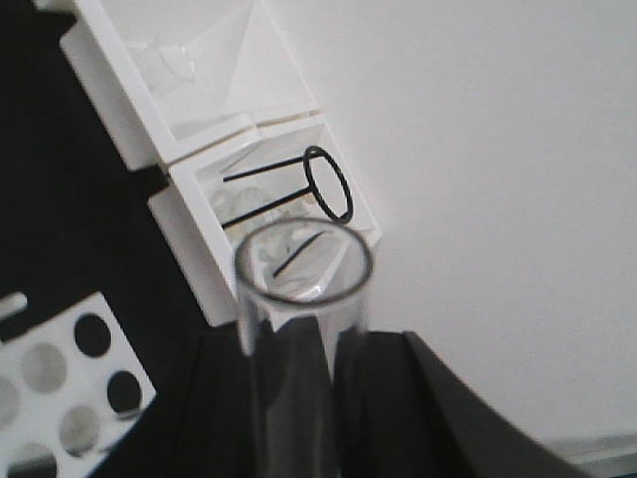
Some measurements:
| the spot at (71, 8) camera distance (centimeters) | 45 |
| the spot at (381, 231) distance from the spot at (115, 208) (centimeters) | 30 |
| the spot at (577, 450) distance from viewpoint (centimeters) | 67 |
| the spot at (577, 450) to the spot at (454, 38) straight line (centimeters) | 47 |
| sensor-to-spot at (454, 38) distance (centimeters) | 59 |
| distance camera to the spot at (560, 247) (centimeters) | 61 |
